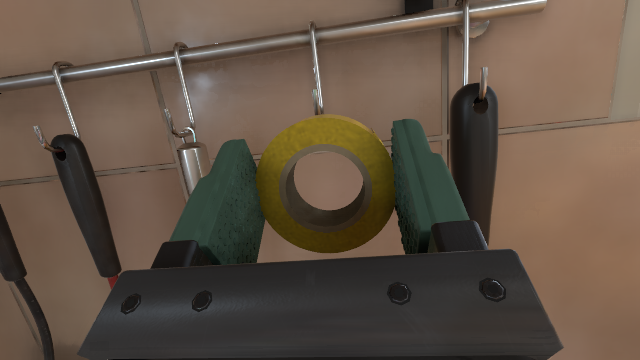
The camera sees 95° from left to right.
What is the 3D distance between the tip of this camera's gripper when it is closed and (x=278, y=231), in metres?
0.04

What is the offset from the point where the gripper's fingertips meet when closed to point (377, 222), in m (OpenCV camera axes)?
(0.024, 0.026, -0.002)

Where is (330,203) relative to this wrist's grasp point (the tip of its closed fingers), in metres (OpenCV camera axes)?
(0.009, 0.030, 0.150)

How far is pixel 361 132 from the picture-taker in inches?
4.66

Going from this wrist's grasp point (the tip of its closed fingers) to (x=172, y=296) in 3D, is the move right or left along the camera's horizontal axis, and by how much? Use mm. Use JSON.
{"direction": "left", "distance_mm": 36}

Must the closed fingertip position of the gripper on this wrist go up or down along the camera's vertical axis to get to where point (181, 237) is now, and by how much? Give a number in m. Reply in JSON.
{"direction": "down", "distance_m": 0.025}

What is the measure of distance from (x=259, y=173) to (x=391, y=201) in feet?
0.19

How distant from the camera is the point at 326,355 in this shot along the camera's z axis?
56mm

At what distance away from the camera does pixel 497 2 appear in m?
0.19

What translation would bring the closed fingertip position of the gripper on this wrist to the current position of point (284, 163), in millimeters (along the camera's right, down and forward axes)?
(-17, 0, -5)

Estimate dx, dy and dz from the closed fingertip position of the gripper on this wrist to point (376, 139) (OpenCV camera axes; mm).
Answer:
(21, -9, -12)

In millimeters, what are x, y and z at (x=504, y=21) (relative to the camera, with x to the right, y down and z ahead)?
(142, -122, 225)

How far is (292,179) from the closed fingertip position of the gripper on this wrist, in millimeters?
21

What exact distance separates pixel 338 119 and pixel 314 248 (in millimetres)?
60

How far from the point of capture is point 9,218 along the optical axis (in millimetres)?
322

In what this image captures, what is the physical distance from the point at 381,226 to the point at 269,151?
59 mm

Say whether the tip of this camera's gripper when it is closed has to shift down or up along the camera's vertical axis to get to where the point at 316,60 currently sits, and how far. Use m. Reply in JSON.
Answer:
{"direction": "up", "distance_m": 0.076}

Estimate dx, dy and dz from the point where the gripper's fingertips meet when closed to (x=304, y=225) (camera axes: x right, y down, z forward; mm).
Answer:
(-9, 28, 2)

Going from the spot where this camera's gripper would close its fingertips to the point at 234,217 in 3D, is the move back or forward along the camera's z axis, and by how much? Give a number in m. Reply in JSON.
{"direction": "back", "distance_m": 0.026}

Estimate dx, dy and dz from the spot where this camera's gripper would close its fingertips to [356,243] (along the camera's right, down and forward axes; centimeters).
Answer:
(1.5, 3.6, 0.2)
